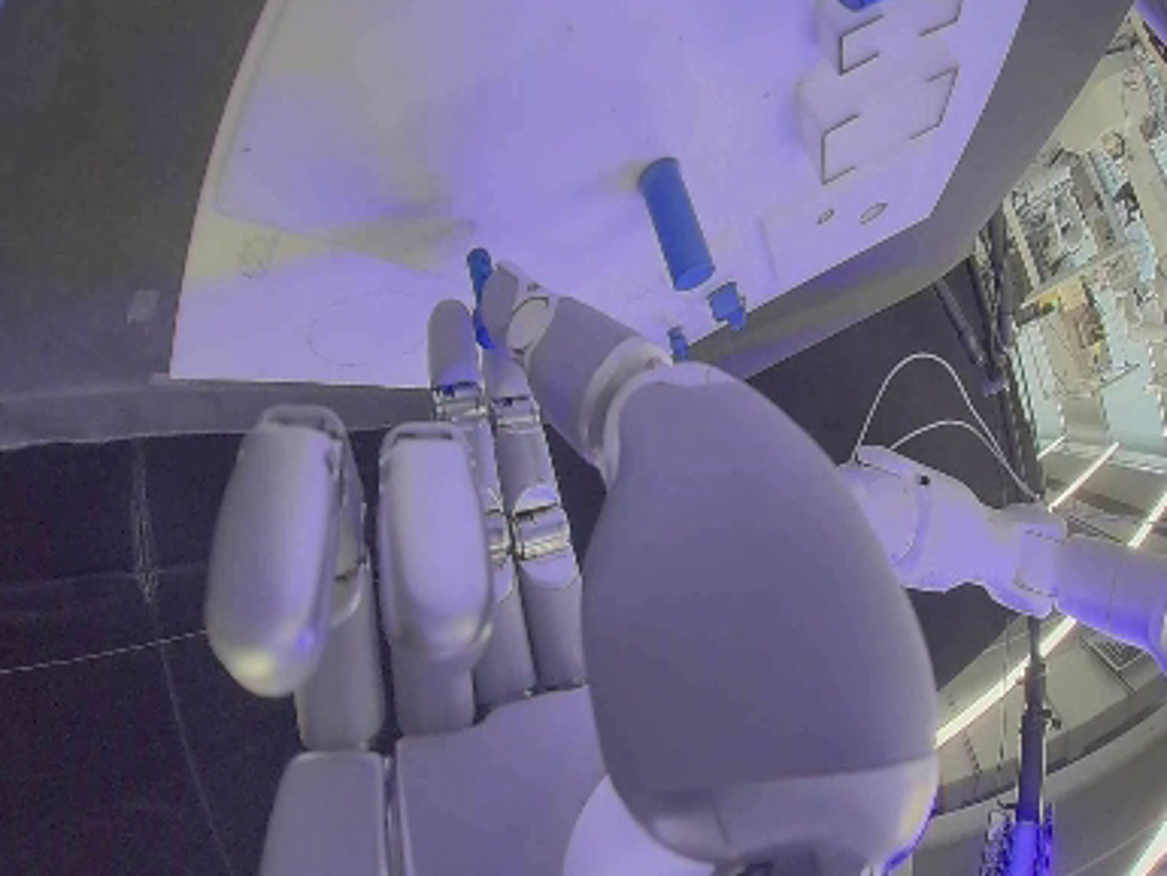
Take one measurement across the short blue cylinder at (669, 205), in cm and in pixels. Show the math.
Physical size ≈ 4.4 cm
Edges: (654, 160), (697, 283)
Size in pixels = √((697 − 654)² + (283 − 160)²) = 130 px
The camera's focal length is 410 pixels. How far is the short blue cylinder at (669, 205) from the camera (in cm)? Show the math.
Depth = focal length × physical size / size in pixels = 410 × 4.4 / 130 = 13.9 cm
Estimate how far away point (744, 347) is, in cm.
51.9
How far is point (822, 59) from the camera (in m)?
0.116
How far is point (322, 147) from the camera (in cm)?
9.1
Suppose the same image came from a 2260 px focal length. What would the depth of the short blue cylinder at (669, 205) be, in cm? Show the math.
Depth = focal length × physical size / size in pixels = 2260 × 4.4 / 130 = 76.5 cm
